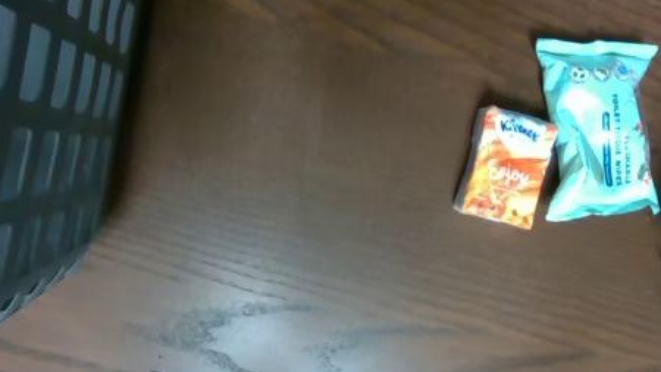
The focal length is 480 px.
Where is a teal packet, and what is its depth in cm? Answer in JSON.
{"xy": [594, 71], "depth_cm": 31.0}
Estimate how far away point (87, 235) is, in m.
0.266
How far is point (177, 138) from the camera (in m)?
0.307
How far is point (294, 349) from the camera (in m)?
0.337
